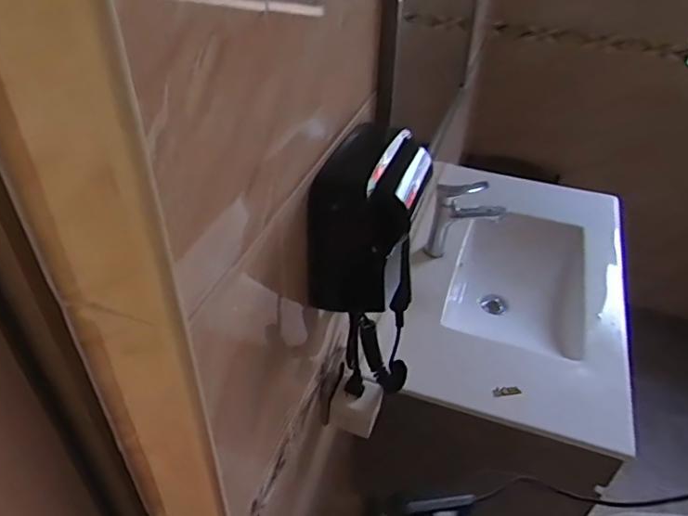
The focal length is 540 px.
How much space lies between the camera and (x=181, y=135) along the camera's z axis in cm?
29.5

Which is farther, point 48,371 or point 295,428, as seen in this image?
point 295,428

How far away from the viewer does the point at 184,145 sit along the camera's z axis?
0.987 feet

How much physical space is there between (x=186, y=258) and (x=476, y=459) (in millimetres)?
804

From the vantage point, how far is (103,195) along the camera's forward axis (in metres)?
0.286

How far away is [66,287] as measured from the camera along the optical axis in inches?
14.03

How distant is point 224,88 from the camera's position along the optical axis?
32.2cm

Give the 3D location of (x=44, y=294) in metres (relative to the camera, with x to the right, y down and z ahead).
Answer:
(-0.199, 0.024, 0.360)

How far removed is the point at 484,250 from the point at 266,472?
81.0cm

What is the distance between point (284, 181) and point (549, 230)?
98.5 centimetres

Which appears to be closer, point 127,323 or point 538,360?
point 127,323

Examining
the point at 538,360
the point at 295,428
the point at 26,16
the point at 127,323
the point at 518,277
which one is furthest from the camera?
the point at 518,277

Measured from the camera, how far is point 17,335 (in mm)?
373

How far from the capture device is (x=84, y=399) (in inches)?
16.83

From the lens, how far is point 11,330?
369 mm

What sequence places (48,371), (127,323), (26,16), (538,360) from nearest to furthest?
(26,16) < (127,323) < (48,371) < (538,360)

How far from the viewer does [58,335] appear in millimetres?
384

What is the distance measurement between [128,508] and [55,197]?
381mm

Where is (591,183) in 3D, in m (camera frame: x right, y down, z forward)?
(1.229, -0.371, 2.693)

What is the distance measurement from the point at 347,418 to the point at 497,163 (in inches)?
67.71

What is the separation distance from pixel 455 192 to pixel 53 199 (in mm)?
879

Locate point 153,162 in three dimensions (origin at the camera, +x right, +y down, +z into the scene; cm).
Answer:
(-9.7, -4.9, 27.6)

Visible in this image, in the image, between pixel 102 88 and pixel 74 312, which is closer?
pixel 102 88
